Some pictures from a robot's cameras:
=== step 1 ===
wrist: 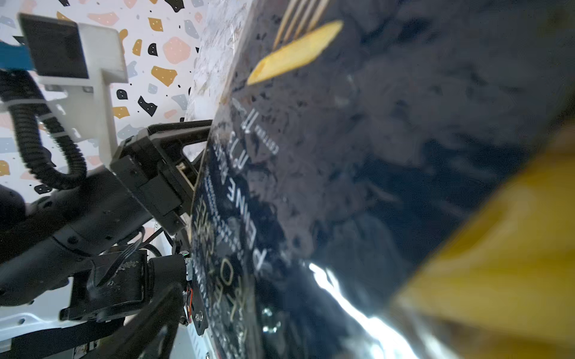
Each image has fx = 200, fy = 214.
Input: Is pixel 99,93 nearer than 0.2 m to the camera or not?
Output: Yes
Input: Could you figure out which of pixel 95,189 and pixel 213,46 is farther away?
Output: Pixel 213,46
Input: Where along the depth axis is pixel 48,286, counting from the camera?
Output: 0.150 m
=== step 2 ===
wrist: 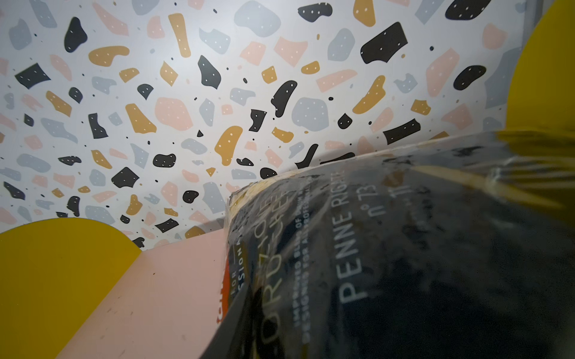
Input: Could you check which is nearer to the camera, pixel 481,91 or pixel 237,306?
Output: Pixel 237,306
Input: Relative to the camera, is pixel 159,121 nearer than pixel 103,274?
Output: No
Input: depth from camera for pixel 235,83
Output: 0.315 m
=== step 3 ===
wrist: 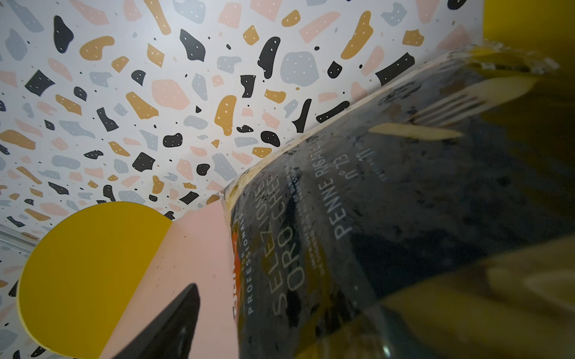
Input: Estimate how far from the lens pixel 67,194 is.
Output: 0.509 m
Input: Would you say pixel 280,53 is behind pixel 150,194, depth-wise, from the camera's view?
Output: No
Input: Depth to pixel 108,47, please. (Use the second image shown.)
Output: 0.303 m
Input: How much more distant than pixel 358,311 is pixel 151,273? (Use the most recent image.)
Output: 0.230 m
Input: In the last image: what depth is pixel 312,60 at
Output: 0.315 m
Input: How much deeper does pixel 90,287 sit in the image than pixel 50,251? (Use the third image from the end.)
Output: 0.121 m
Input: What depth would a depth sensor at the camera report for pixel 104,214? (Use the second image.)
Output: 0.447 m
